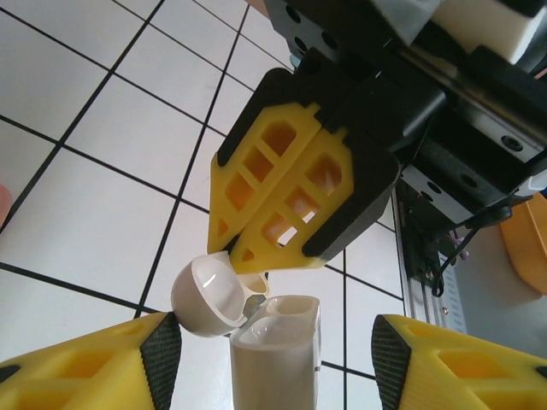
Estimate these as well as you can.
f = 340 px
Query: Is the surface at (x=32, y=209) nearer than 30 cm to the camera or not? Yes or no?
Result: yes
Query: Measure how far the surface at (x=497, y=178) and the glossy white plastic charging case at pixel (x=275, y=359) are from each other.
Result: The distance from the surface at (x=497, y=178) to the glossy white plastic charging case at pixel (x=275, y=359) is 8.5 cm.
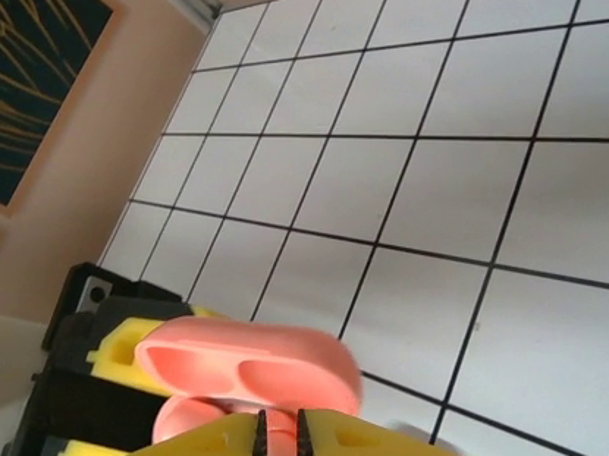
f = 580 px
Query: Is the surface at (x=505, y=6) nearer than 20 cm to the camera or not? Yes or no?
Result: no
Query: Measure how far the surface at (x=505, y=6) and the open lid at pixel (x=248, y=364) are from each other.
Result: The distance from the surface at (x=505, y=6) to the open lid at pixel (x=248, y=364) is 46.7 cm.
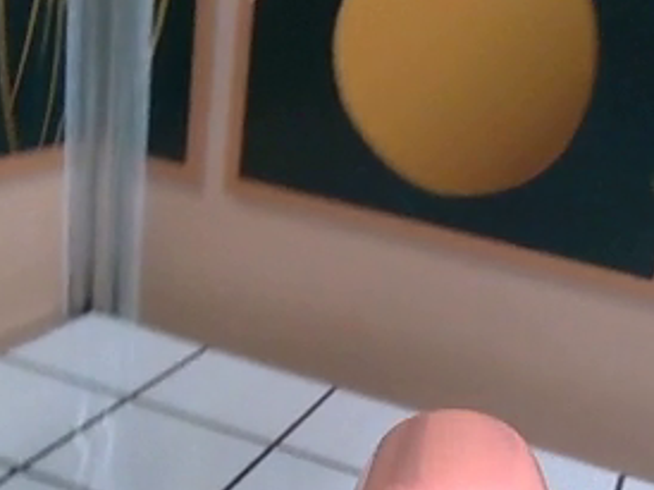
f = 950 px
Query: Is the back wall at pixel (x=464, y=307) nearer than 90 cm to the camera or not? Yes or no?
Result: yes
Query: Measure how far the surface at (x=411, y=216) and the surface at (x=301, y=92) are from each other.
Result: The distance from the surface at (x=411, y=216) to the surface at (x=301, y=92) is 11.5 cm.
